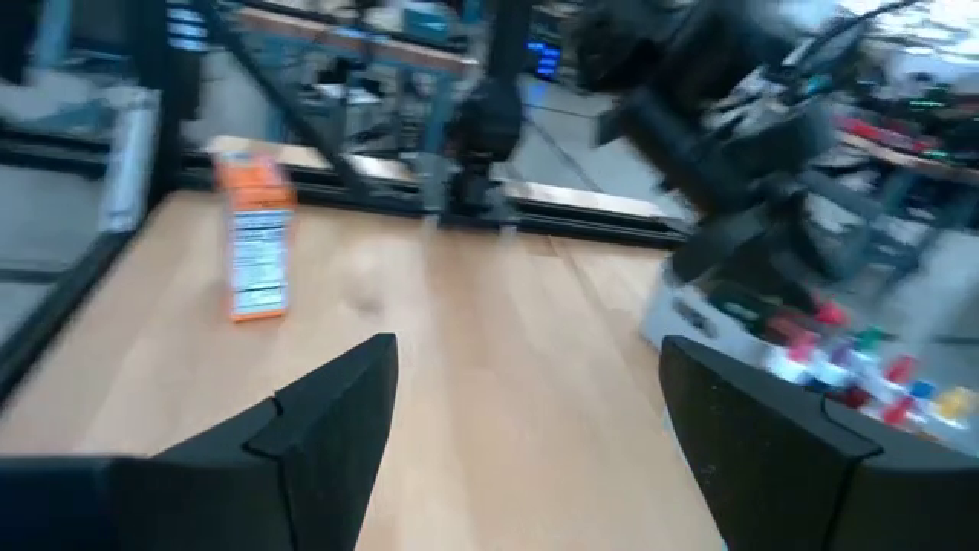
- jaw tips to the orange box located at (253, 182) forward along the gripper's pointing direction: 26.9 cm
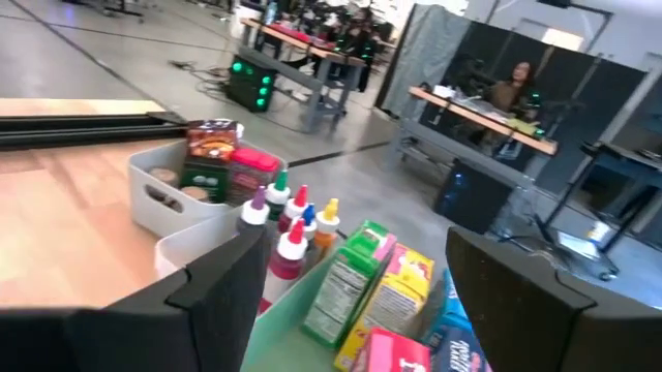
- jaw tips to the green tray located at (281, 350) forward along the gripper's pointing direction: 15.8 cm
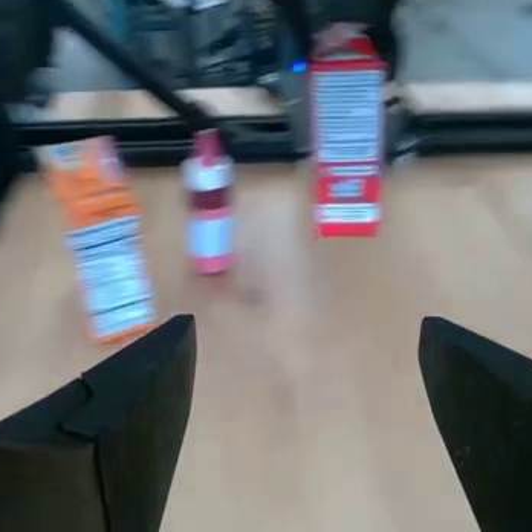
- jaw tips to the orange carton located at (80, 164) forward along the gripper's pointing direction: 20.1 cm
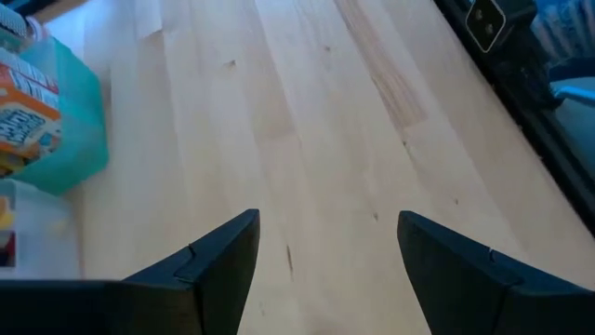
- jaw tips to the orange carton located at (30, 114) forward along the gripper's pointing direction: 22.9 cm
